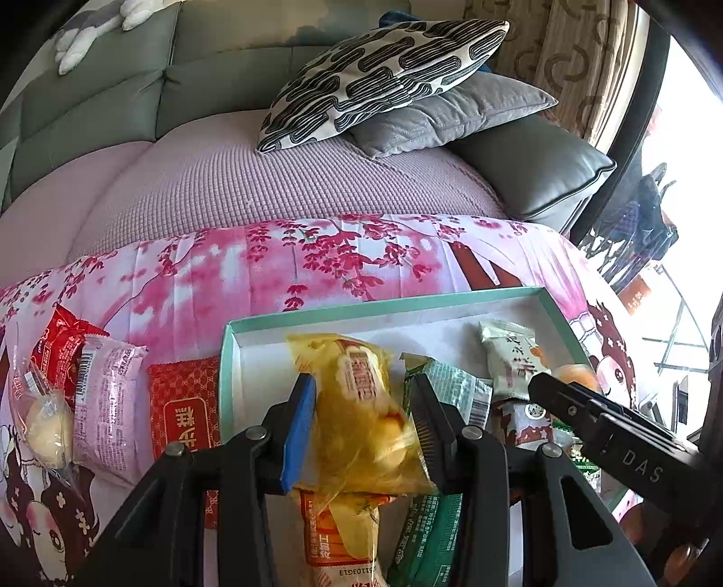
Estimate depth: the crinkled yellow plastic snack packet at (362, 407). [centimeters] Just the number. 11.9
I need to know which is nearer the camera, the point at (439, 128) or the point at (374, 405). point at (374, 405)
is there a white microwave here No.
